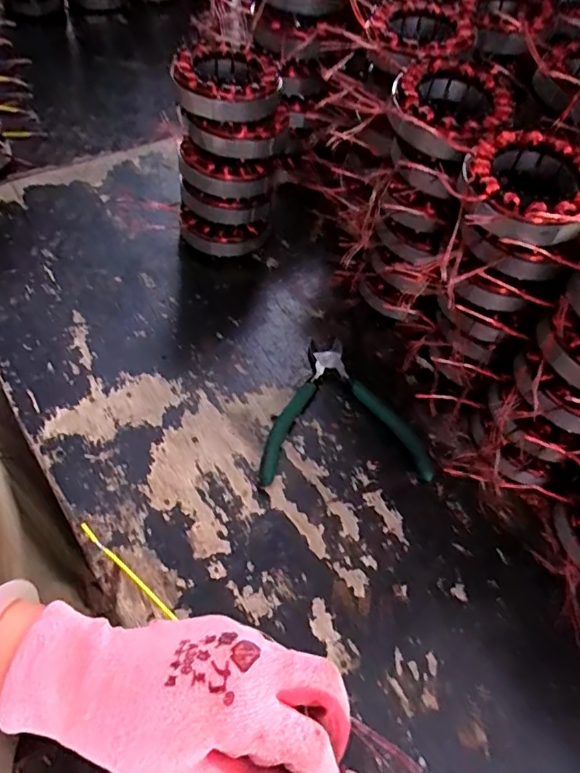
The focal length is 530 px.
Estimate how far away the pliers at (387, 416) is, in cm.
43.7
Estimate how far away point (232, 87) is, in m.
0.42
